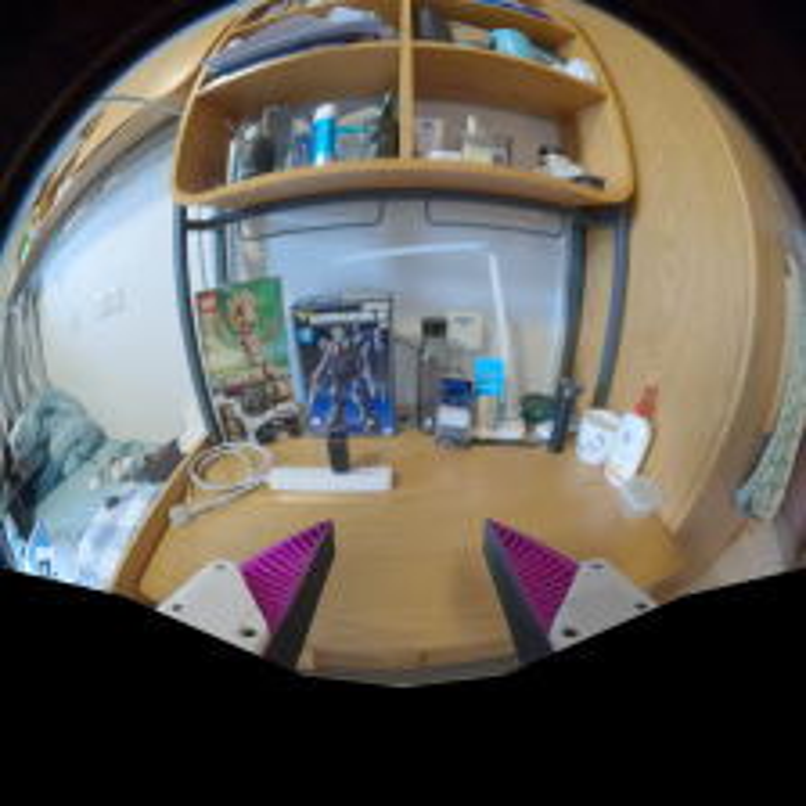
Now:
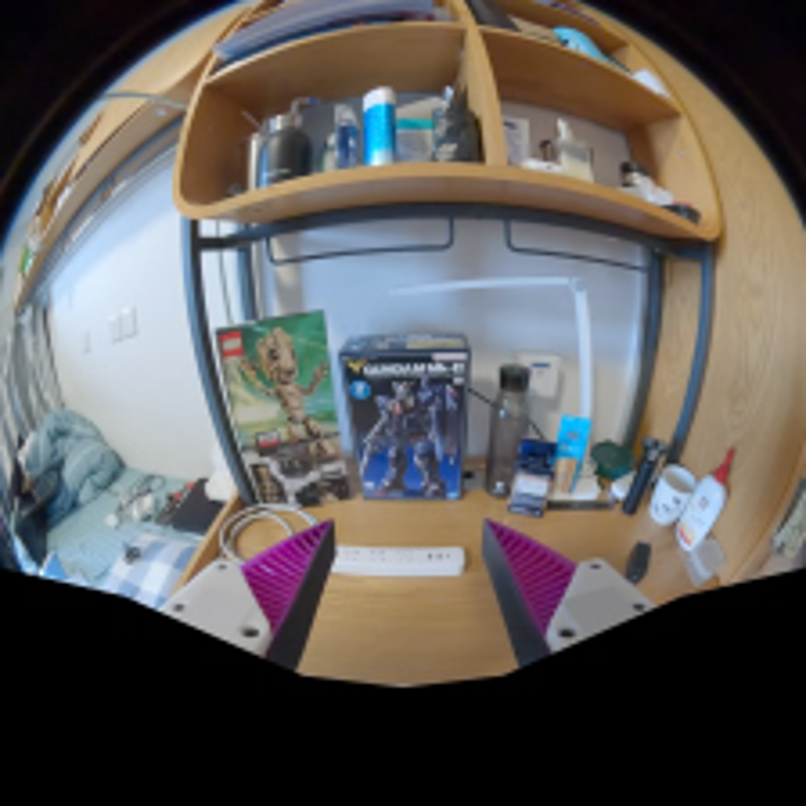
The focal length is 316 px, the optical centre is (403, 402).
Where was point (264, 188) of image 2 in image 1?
[238, 183]
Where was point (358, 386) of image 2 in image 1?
[304, 332]
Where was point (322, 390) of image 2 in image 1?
[277, 339]
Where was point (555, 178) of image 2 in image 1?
[457, 164]
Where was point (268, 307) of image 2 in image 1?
[237, 275]
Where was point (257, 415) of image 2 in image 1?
[225, 361]
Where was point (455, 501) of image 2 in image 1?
[390, 437]
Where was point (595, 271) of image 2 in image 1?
[517, 241]
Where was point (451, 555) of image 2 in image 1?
[380, 471]
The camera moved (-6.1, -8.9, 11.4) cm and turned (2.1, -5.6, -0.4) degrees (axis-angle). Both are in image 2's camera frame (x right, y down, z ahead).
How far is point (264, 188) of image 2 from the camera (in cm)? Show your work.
Match in image 1: (238, 183)
Lens distortion: too large to triangulate
Depth by eye ≈ 28.2 cm
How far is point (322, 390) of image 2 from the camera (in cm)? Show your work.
Match in image 1: (277, 339)
Lens distortion: too large to triangulate
Depth by eye ≈ 52.2 cm
